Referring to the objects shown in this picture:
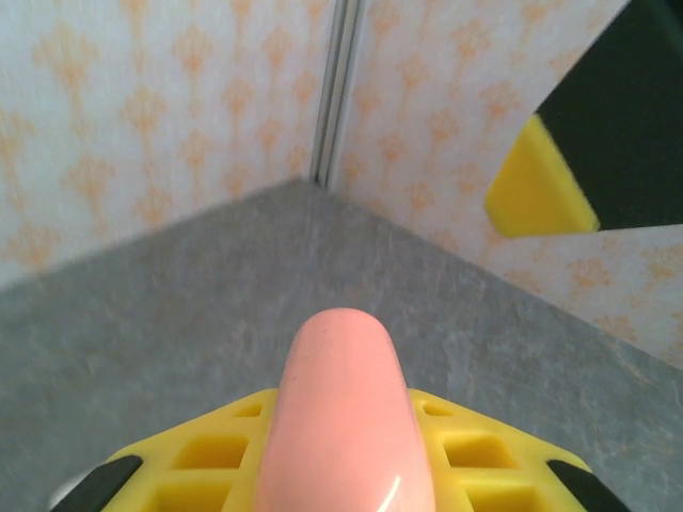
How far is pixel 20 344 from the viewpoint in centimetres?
38.6

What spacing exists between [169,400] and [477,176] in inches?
20.63

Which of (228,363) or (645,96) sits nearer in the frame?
(645,96)

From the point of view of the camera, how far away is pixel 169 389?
37.7 cm

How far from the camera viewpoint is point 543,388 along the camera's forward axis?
0.46 metres

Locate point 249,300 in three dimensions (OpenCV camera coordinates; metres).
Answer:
(-0.101, 0.050, 0.489)

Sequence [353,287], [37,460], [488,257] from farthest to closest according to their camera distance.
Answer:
1. [488,257]
2. [353,287]
3. [37,460]

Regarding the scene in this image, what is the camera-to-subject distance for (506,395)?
441 millimetres

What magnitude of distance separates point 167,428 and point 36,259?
0.846ft

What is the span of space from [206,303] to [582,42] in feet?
1.79

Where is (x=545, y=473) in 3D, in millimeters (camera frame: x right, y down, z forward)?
(29, 30, 57)

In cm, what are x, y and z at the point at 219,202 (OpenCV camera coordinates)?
(-18.0, -8.5, 64.7)

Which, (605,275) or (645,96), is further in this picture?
(605,275)

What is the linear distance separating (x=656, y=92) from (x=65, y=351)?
45.7cm

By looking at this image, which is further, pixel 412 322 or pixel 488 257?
pixel 488 257

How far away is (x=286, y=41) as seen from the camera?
60.1cm

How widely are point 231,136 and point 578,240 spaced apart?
0.52 meters

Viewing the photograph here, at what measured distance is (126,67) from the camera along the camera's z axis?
44.0 cm

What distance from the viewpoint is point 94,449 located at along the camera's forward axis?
12.73 inches

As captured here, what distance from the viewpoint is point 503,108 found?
1.929 ft

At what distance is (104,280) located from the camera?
0.47 m

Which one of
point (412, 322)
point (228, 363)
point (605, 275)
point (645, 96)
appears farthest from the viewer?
point (605, 275)

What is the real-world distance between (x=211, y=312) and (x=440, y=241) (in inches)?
16.66
